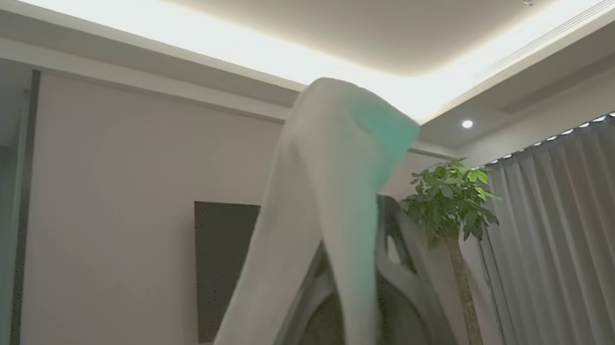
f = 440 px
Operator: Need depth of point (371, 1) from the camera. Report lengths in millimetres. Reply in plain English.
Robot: The estimated depth of point (371, 1) from the camera is 2544 mm.
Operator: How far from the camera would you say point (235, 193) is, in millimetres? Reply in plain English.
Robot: The distance between the lens and point (235, 193) is 2656 mm.
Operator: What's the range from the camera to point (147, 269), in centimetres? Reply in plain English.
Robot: The z-distance from the camera to point (147, 269) is 223.8 cm.
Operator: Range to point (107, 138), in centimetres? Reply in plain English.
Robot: The z-distance from the camera to point (107, 138) is 238.6 cm.
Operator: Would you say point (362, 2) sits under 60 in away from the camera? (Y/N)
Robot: N.
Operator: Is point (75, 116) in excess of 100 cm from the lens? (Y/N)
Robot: Y.
